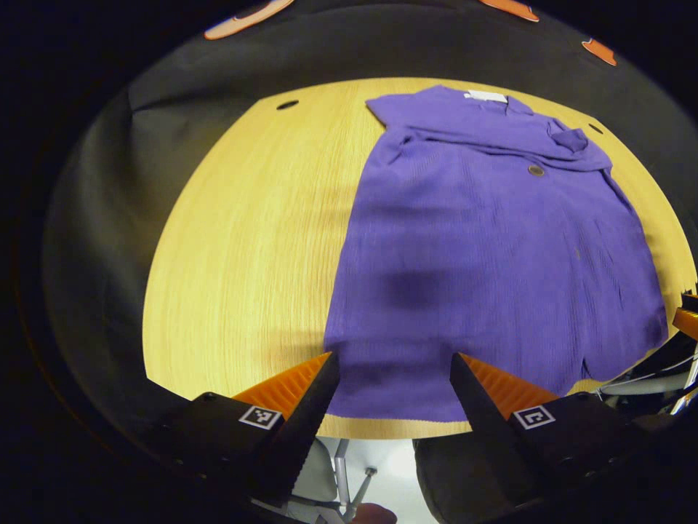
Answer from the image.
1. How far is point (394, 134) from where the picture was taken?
around 26.5 centimetres
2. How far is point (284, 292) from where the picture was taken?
around 21.2 centimetres
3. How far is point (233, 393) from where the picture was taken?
around 17.6 centimetres
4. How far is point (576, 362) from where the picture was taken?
around 11.1 centimetres
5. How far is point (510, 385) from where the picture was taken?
around 8.1 centimetres
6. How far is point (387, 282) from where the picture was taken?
around 19.2 centimetres
